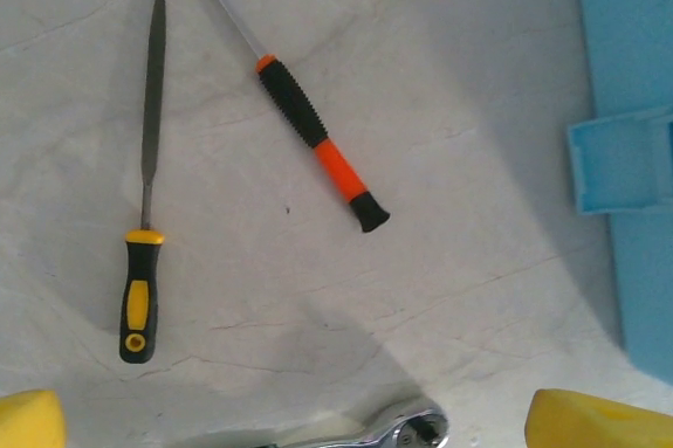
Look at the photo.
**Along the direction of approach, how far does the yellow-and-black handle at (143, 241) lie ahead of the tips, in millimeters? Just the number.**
116

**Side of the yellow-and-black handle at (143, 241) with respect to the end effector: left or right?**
left

